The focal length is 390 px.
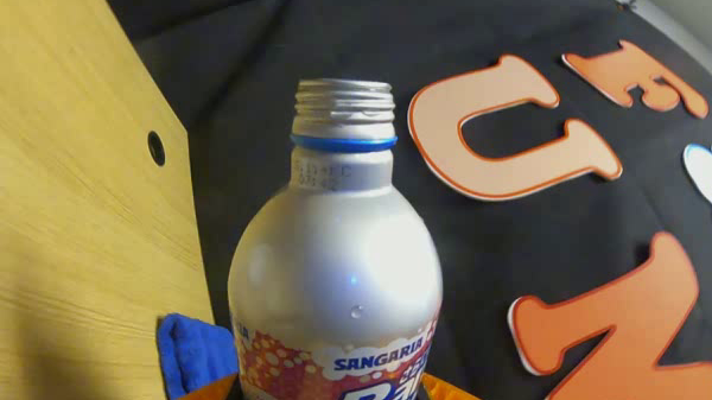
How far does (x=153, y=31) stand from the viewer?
0.642 metres

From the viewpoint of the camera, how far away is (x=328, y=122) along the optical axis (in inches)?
3.28

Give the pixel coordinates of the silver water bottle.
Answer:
[335, 277]

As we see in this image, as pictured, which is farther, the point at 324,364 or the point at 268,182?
the point at 268,182

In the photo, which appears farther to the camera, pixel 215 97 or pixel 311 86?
pixel 215 97

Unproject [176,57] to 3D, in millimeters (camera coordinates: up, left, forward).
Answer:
(312, 334, 624)

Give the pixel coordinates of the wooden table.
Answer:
[62, 289]

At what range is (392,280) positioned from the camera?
0.265 ft

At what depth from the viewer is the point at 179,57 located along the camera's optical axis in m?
0.625

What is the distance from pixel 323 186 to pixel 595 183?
599 mm

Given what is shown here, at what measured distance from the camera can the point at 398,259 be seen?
0.084 meters

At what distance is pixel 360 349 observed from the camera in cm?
7.8

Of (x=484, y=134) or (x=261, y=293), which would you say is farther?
(x=484, y=134)

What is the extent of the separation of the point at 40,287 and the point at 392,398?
244 millimetres

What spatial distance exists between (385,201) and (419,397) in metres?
0.079

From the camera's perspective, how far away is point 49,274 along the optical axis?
203 mm

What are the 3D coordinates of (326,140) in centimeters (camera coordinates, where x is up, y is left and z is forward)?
(1.5, 0.6, 8.2)

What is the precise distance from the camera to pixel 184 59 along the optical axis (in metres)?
0.626

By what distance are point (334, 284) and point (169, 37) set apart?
761mm
